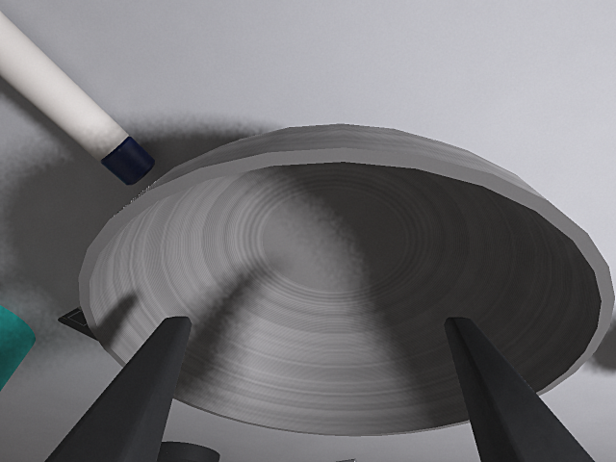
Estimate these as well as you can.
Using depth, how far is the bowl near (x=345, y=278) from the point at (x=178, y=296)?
About 0.082 metres
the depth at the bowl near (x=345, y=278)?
About 0.176 metres
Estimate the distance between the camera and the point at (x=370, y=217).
About 0.147 metres
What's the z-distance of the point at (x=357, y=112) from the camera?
About 0.119 metres
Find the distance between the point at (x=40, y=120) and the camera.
About 0.129 metres
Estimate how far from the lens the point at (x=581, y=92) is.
About 0.111 metres
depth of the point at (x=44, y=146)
About 0.137 metres
